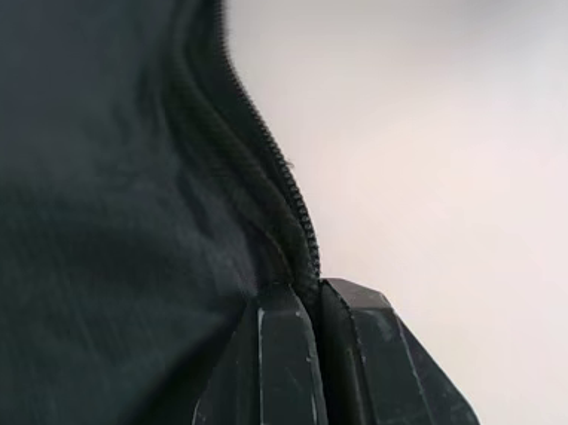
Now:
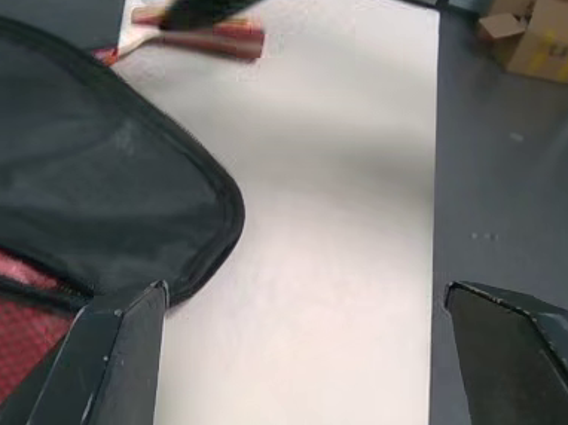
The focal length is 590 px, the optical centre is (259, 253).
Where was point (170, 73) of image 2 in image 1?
out of view
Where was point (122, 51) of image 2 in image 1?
out of view
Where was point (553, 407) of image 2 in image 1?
on the gripper
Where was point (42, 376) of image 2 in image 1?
on the gripper
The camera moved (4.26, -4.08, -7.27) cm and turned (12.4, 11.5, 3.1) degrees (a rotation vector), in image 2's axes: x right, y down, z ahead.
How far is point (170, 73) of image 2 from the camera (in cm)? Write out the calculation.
Same point in image 1: out of view, so can't triangulate
Estimated depth ~ 40.0 cm
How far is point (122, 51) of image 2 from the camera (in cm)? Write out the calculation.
Same point in image 1: out of view, so can't triangulate
Estimated depth ~ 40.3 cm
